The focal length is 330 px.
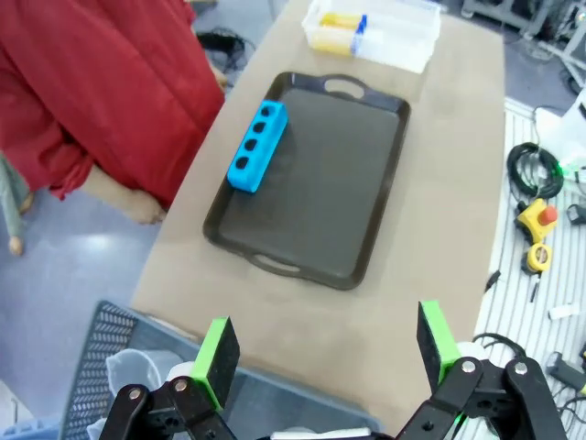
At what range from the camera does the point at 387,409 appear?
1.532 ft

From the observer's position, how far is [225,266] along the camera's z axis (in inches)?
22.39

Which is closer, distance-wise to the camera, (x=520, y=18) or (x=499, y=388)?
(x=499, y=388)

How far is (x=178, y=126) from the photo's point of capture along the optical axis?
640mm

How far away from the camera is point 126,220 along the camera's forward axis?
5.472ft

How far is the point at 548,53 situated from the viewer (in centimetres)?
164.8

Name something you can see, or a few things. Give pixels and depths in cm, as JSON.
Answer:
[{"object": "rack", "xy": [258, 148], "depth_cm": 56.5}]

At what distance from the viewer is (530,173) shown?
68.6 cm

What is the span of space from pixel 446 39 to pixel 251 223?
0.660 meters

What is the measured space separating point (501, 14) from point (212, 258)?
7.810ft

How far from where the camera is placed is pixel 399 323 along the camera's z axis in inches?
20.09

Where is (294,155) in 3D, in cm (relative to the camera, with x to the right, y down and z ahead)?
(-0.3, -13.2, 61.7)

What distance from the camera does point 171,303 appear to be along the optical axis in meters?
0.556

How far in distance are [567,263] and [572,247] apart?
4.8cm

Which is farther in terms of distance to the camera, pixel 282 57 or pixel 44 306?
pixel 44 306

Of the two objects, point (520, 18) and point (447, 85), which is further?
point (520, 18)

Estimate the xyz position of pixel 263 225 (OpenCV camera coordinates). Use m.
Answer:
(-0.057, 0.001, 0.581)

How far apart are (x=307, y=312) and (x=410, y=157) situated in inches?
13.52
